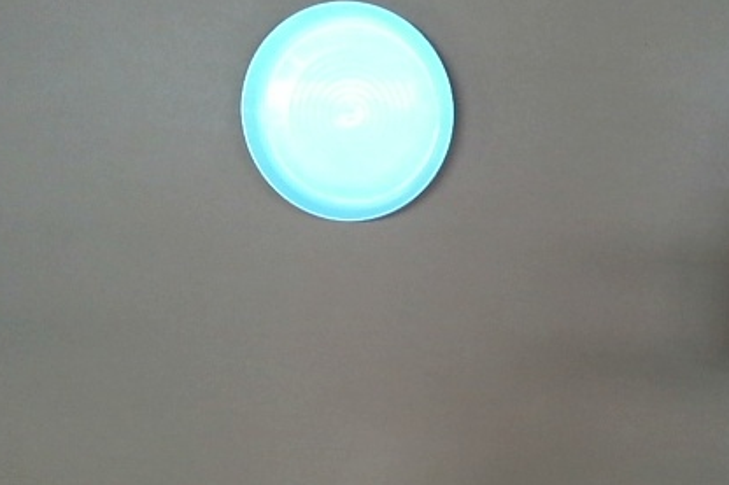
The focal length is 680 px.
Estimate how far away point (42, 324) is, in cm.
65.4
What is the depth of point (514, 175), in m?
0.61
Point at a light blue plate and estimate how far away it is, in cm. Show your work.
Location: (346, 105)
Endpoints: (346, 2), (346, 219)
Size in the image = 219 - 2 = 217 px
Physical size ≈ 18.3 cm
Distance from the camera = focal length * physical size / size in the image = 680 * 18.3 / 217 = 57.3 cm
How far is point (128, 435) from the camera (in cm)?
67.5
